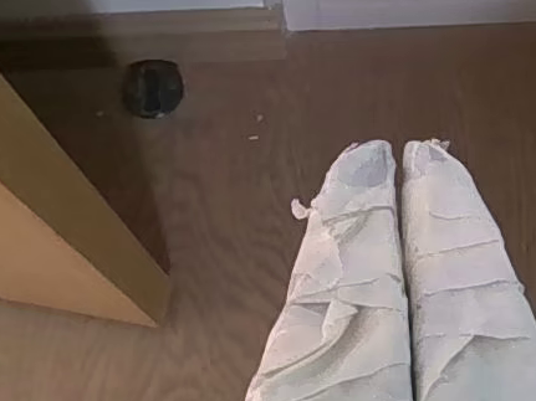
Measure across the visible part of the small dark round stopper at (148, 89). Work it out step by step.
Physical size ≈ 6.3 cm
Edge pixels: (122, 89), (184, 89)
Apparent size = 184 - 122 = 62 px
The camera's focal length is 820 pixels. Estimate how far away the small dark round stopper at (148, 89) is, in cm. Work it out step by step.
Depth = focal length · physical size / apparent size = 820 · 6.3 / 62 = 83.3 cm
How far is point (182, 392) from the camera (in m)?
0.722
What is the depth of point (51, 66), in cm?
83.7
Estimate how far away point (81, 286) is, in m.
0.601
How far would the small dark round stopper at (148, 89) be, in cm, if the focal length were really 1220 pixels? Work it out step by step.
Depth = focal length · physical size / apparent size = 1220 · 6.3 / 62 = 124.0 cm
